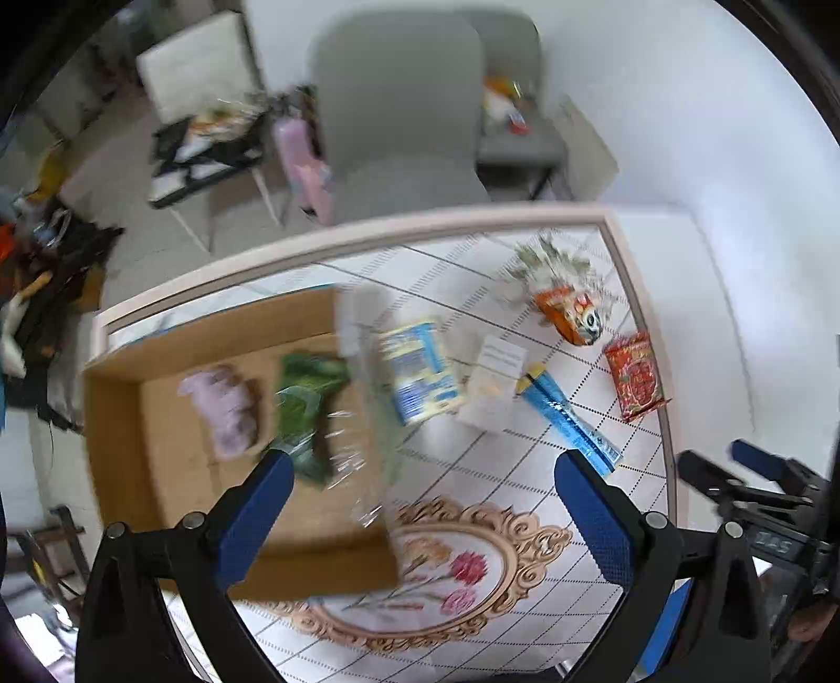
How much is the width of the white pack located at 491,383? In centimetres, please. My estimate is 5.8 cm.
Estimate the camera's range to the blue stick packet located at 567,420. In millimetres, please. The blue stick packet located at 567,420 sits about 344 mm away.
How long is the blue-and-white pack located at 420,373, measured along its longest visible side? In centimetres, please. My estimate is 9.3 cm.
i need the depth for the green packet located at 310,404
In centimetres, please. 28.7 cm from the camera.
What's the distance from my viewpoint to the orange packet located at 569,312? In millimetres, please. 343 mm from the camera.
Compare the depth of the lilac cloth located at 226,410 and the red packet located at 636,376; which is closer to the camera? I'd say the lilac cloth.
